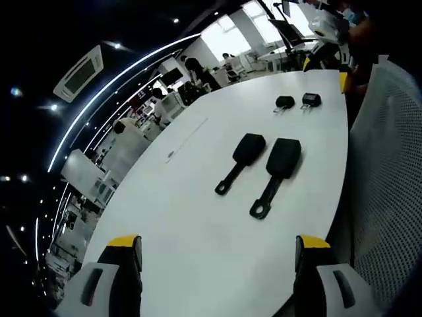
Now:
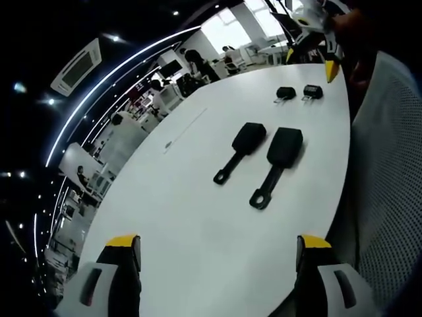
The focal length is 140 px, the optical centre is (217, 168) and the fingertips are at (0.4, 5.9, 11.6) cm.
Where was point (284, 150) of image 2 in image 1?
[283, 160]
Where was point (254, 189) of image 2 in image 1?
[254, 199]
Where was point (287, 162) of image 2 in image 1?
[285, 172]
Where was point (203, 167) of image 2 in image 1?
[205, 177]
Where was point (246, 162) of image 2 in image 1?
[246, 173]
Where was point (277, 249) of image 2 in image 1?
[277, 257]
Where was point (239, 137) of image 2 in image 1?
[239, 148]
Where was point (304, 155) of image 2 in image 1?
[303, 165]
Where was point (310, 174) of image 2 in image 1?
[308, 183]
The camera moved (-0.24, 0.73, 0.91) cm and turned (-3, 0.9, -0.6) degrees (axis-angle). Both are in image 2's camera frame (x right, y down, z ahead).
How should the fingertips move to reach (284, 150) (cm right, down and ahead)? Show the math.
Match in image 1: (283, 160)
Lens distortion: small
Without the rotation = (283, 160) rotated by (3, -0.9, 0.6) degrees = (281, 153)
Parallax in x = 281 − 284 = -3 px, too small to triangulate
Depth ≈ 21.0 cm
Right of the camera ≈ 11.0 cm
Down from the camera ≈ -3.0 cm
From the fingertips = (right, down, depth) − fingertips = (11.0, -3.0, 21.0) − (0.4, 5.9, 11.6) = (10.6, -8.9, 9.4) cm
If I closed now, would that point be between the fingertips? no
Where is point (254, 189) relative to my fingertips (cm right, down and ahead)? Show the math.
Match in image 1: (254, 199)
Lens distortion: small
Without the rotation = (254, 199) rotated by (3, -0.9, 0.6) degrees = (251, 192)
Parallax in x = 251 − 254 = -3 px, too small to triangulate
Depth ≈ 23.1 cm
Right of the camera = (x − centre x) × depth / focal length = (254 − 217) × 23.1 / 140 = 6.1 cm
Down from the camera = (y − centre y) × depth / focal length = (189 − 168) × 23.1 / 140 = 3.5 cm
From the fingertips = (right, down, depth) − fingertips = (6.1, 3.5, 23.1) − (0.4, 5.9, 11.6) = (5.7, -2.4, 11.5) cm
If I closed now, would that point be between the fingertips? no
